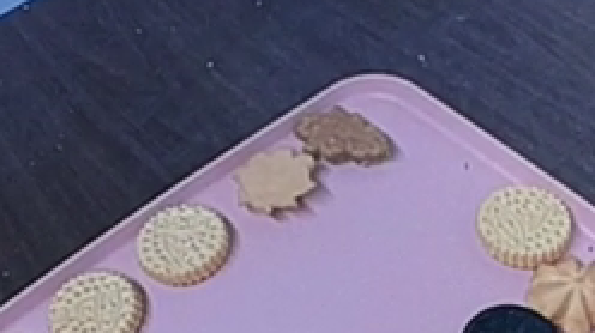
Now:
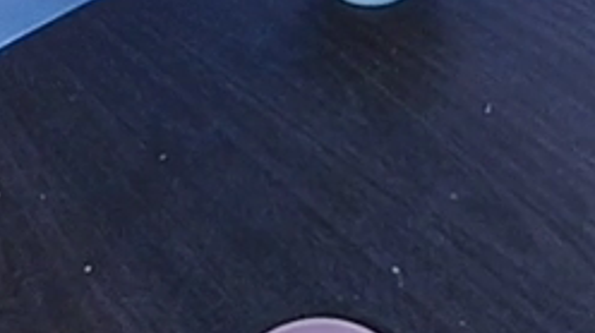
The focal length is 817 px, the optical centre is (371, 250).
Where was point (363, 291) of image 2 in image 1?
[399, 68]
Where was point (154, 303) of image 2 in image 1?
[258, 80]
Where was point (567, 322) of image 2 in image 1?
[537, 83]
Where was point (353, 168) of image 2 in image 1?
[391, 5]
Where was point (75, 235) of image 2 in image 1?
[199, 48]
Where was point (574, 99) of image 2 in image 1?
out of view
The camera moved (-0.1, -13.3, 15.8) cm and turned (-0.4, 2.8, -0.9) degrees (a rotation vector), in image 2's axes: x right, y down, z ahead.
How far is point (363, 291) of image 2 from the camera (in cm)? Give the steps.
Same point in image 1: (399, 68)
Lens distortion: small
Corrected for the turn = (399, 68) rotated by (0.4, -2.8, 0.9) degrees = (362, 62)
Parallax in y = 62 - 291 = -229 px
Pixels from centre = 62 - 250 = -188 px
Depth = (focal length * move down - pixels from centre * move ahead) / parallax = (817 * (-13.3) - (-188) * 15.8) / (-229) = (-10866.1 - (-2970.4)) / (-229) = -7895.7 / (-229) = 34.5 cm
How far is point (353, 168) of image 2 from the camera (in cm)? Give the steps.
Same point in image 1: (391, 5)
Lens distortion: too large to triangulate
Depth by eye ≈ 38.1 cm
